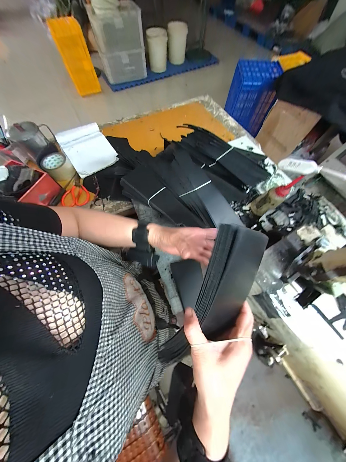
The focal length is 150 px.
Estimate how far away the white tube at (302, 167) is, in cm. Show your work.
Endpoints: (277, 164), (320, 170)
True span ≈ 9.3 cm
Apparent span = √((320 − 277)² + (170 − 164)²) = 43 px
Depth = focal length × true span / apparent span = 150 × 9.3 / 43 = 32.4 cm
